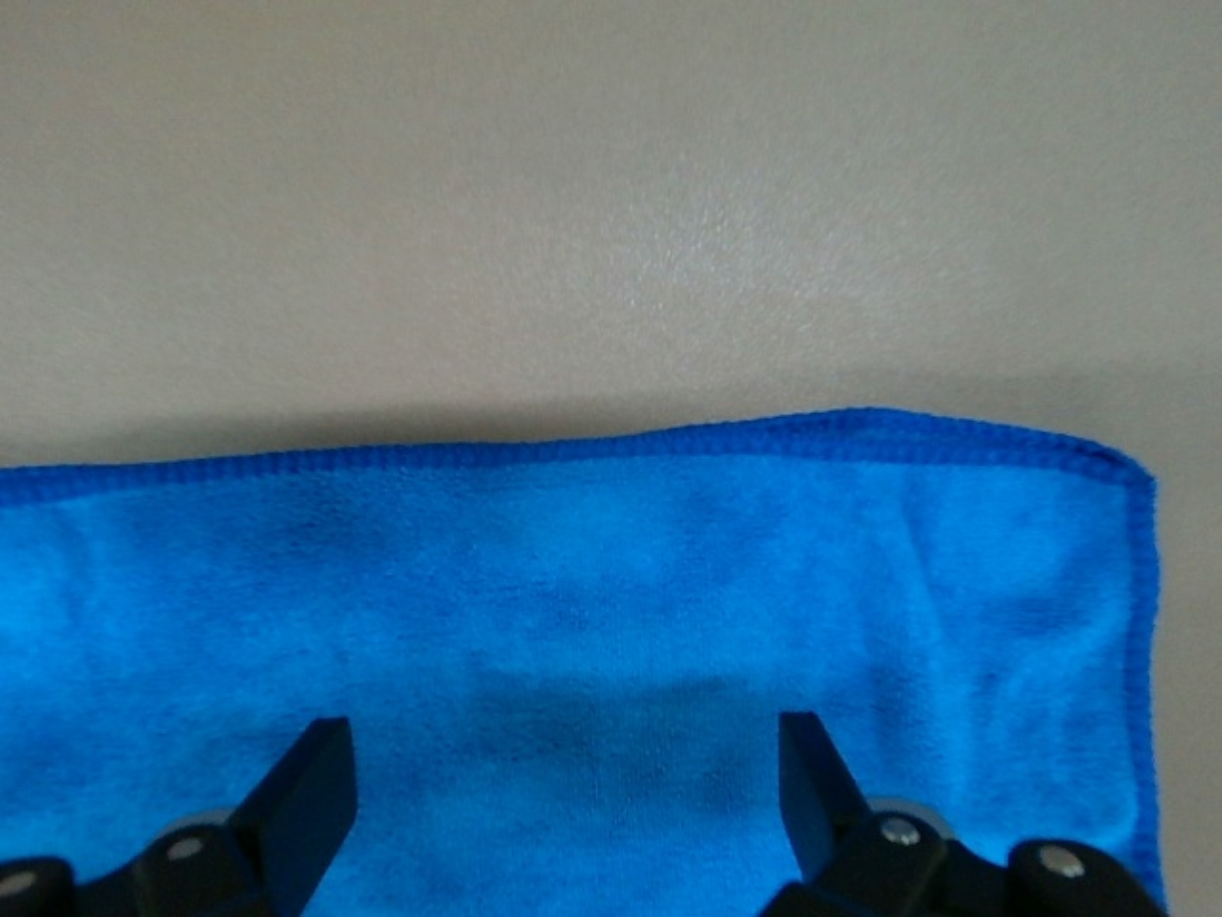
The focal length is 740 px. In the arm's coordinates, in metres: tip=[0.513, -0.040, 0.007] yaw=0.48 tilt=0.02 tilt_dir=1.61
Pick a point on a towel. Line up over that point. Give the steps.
Towel: at (575, 595)
Spot straight below the gripper: (568, 717)
Gap right in the image: about 0.003 m
Gap up in the image: about 0.029 m
Image right, in the arm's axes = (cos(yaw), sin(yaw)) = (cos(0.48), sin(0.48)) = (0.887, 0.462)
Image up, in the arm's axes = (-sin(yaw), cos(yaw)) = (-0.462, 0.887)
Move = gap right * image right + gap up * image up = 0.003 * (0.887, 0.462) + 0.029 * (-0.462, 0.887) = (-0.011, 0.027) m
Goal = tip + move = (0.513, -0.040) + (-0.011, 0.027) = (0.502, -0.013) m
Length of the move = sqrt((-0.011)^2 + 0.027^2) = 0.029 m
Lined up before the move (within 0.02 m)? 0.029 >= 0.02, so no
